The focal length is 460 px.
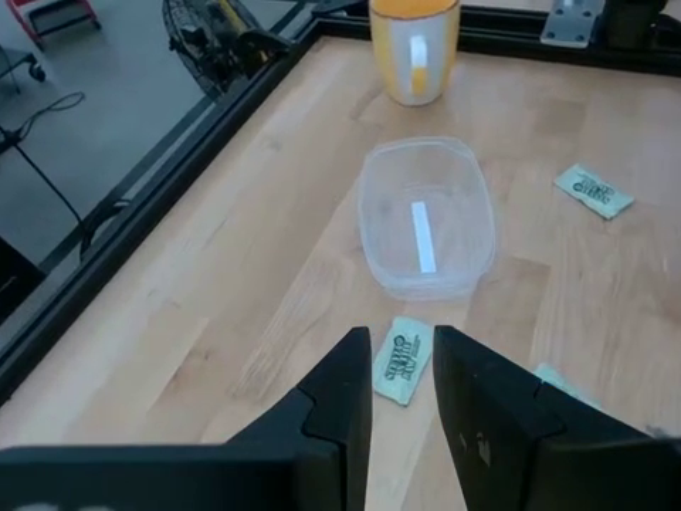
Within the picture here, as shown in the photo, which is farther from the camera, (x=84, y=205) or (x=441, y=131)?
(x=84, y=205)

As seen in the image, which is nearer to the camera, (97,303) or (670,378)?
(670,378)

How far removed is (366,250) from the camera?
14.48 inches

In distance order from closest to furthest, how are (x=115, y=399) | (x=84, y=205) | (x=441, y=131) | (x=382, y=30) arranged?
(x=115, y=399) → (x=382, y=30) → (x=441, y=131) → (x=84, y=205)

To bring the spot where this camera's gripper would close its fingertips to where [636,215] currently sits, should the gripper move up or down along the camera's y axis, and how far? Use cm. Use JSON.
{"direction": "up", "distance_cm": 5.3}

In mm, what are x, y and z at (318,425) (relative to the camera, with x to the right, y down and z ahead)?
(-3, 23, 62)

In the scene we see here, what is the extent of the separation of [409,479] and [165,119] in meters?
2.064

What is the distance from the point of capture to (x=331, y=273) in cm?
37.7

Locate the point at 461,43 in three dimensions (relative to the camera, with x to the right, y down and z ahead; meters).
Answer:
(0.144, -0.252, 0.541)

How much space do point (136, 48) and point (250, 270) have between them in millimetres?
2538

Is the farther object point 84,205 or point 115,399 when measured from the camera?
point 84,205

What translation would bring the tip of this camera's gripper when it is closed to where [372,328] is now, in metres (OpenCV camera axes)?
(0.010, 0.034, 0.232)

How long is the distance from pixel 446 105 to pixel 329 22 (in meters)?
0.219

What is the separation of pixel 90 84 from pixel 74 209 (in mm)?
908

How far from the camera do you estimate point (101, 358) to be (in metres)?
0.360

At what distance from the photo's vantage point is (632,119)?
0.433 m

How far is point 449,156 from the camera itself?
0.395 m

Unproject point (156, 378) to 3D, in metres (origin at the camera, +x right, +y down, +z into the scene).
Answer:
(-0.136, 0.091, 0.342)

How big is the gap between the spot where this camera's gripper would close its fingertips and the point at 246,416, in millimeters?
238

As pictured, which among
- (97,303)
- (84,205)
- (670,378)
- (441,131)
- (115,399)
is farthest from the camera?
(84,205)

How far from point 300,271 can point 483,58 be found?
0.345 m

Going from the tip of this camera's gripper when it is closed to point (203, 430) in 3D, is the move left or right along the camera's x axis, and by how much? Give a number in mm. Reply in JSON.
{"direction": "left", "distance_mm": 107}

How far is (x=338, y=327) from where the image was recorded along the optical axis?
1.137ft

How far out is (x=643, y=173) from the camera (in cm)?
39.2

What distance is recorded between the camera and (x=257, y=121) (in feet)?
1.697

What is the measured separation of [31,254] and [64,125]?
769 mm

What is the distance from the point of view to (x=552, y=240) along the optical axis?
365 millimetres
